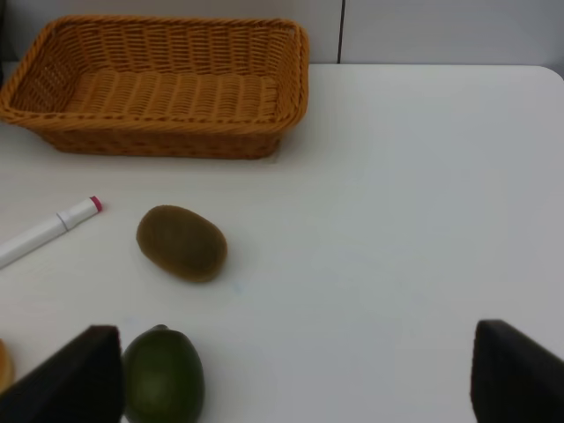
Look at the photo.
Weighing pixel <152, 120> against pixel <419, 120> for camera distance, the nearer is pixel <152, 120>.
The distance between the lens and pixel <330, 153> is 56.0 cm.
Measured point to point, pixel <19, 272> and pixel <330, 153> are 31.0 cm apart.
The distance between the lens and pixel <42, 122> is 47.8 cm.
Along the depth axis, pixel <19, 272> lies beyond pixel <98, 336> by 34.3 cm.
